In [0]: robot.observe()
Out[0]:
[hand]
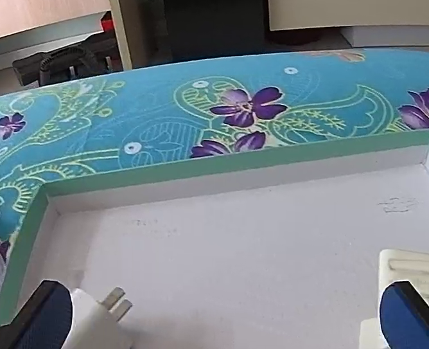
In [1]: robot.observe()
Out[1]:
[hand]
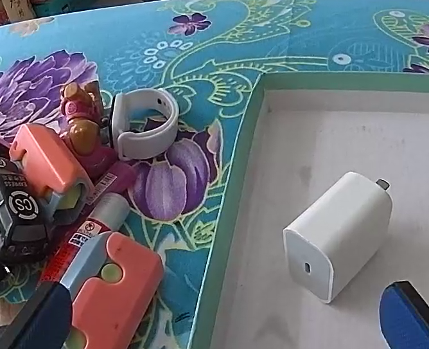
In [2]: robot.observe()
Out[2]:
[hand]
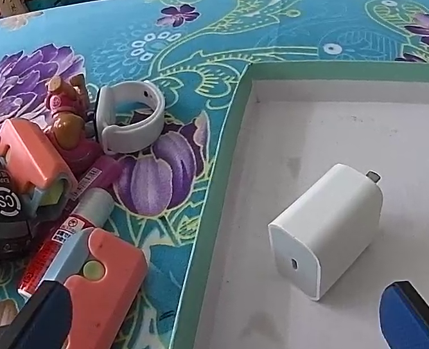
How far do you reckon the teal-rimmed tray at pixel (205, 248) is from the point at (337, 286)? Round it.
approximately 6 cm

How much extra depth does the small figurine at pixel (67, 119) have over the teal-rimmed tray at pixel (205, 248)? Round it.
approximately 6 cm

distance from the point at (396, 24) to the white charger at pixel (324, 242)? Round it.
approximately 25 cm

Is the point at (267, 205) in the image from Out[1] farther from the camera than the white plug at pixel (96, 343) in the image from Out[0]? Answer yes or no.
yes

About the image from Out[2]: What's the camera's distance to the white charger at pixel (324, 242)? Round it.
approximately 14 cm

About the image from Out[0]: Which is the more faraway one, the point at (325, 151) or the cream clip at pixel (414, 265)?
the point at (325, 151)

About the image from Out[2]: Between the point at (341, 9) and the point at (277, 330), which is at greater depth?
the point at (341, 9)

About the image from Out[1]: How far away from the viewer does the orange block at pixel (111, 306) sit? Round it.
approximately 17 cm

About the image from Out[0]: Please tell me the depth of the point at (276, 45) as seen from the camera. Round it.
approximately 136 cm

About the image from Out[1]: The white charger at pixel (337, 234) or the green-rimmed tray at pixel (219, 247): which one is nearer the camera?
the white charger

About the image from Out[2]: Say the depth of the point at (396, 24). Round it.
approximately 30 cm

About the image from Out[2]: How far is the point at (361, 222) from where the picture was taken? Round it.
approximately 15 cm

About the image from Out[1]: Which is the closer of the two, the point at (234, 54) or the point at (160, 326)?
the point at (160, 326)

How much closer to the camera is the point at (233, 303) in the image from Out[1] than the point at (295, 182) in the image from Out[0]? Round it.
9 cm

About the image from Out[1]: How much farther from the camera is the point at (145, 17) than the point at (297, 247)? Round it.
approximately 25 cm

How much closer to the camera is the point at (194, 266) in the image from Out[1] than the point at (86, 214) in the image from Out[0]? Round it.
7 cm

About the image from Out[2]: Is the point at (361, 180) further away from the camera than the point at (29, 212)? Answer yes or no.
no

